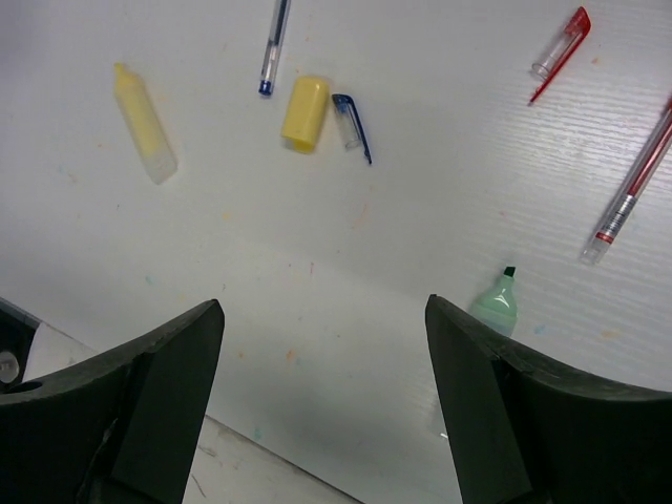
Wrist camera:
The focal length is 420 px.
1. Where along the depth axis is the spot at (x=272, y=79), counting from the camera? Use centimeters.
27.9 centimeters
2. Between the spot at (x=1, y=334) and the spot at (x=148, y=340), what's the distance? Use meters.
0.357 meters
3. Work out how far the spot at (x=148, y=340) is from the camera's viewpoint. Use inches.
4.1 inches
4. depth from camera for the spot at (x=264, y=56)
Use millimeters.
284 millimeters
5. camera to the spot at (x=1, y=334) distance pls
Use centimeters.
35.8 centimeters
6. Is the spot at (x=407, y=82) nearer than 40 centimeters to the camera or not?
yes
